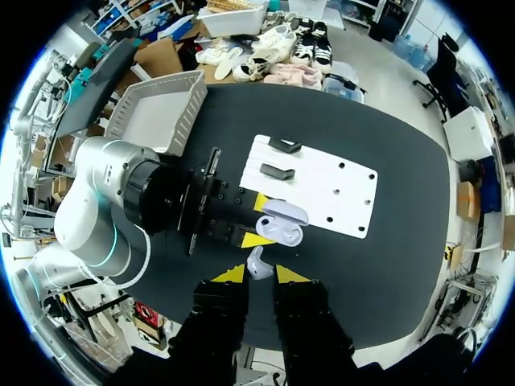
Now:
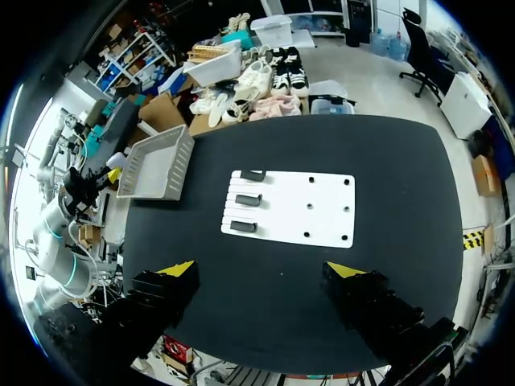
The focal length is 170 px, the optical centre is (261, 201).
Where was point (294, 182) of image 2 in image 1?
[325, 163]
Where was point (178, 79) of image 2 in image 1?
[183, 26]
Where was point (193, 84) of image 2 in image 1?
[199, 34]
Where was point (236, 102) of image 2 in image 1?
[254, 59]
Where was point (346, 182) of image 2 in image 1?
[371, 176]
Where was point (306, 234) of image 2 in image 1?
[329, 219]
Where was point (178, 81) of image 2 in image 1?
[183, 28]
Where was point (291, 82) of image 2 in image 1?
[316, 55]
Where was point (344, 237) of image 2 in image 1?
[361, 228]
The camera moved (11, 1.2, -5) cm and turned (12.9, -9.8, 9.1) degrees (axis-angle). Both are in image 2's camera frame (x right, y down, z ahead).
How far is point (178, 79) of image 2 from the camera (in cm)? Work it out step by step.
Match in image 1: (183, 26)
Lens distortion: too large to triangulate
Depth by eye ≈ 151.2 cm
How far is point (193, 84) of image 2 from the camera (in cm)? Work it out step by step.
Match in image 1: (199, 34)
Lens distortion: too large to triangulate
Depth by eye ≈ 150.4 cm
